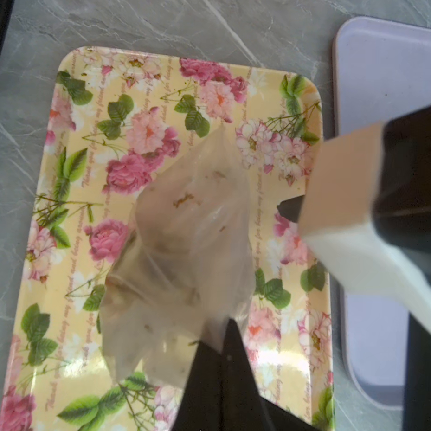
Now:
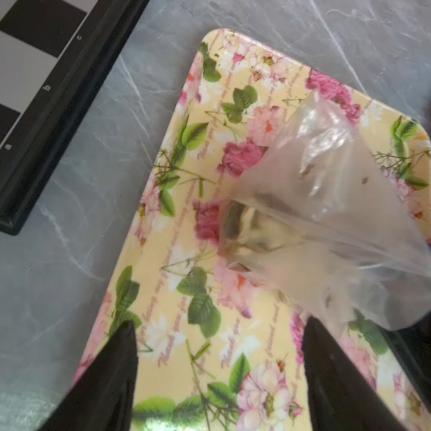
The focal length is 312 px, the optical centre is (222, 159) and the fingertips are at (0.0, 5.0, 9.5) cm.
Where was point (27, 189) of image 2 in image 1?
out of view
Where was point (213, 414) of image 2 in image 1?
[133, 397]
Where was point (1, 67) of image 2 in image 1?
out of view
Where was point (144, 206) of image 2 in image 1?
[32, 252]
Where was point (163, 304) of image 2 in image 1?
[73, 324]
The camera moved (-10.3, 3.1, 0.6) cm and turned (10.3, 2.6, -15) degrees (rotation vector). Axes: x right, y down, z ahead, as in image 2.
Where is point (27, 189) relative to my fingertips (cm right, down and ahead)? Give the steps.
Same point in image 1: out of view, so can't triangulate
Estimated depth: about 17.6 cm
Right of the camera: about -11.0 cm
Down from the camera: about 1.5 cm
From the fingertips = (right, down, depth) - fingertips = (-11.0, 1.5, 17.6) - (0.0, 5.0, 9.5) = (-11.0, -3.5, 8.1) cm
Would the fingertips close on that exact spot? no
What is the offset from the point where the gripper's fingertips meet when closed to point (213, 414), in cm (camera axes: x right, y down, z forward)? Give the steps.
Same point in image 1: (133, 397)
Lens distortion: small
Corrected for the turn = (133, 397) rotated by (-10.3, -2.6, 15) degrees = (22, 465)
Shift in x = 22 - 213 = -191 px
Pixels from centre = 22 - 222 = -200 px
Depth = (focal length * move right - pixels from centre * move ahead) / shift = (312 * (-10.3) - (-200) * 0.6) / (-191) = (-3213.6 - (-120)) / (-191) = -3093.6 / (-191) = 16.2 cm
Right of the camera: about -0.4 cm
Down from the camera: about 12.4 cm
From the fingertips = (right, down, depth) - fingertips = (-0.4, 12.4, 16.2) - (0.0, 5.0, 9.5) = (-0.4, 7.4, 6.7) cm
Would the fingertips close on that exact spot? no
